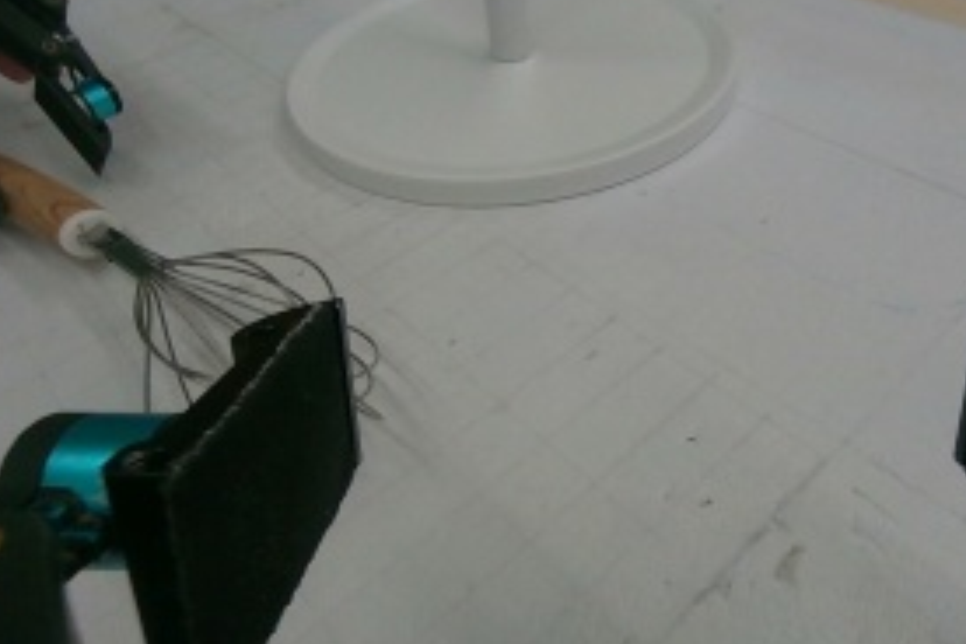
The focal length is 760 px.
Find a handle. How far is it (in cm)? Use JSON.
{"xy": [50, 208], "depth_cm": 27.1}
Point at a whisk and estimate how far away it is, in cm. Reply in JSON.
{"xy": [208, 292], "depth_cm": 26.4}
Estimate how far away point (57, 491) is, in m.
0.067
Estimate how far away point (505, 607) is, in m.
0.177
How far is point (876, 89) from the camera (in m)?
0.334
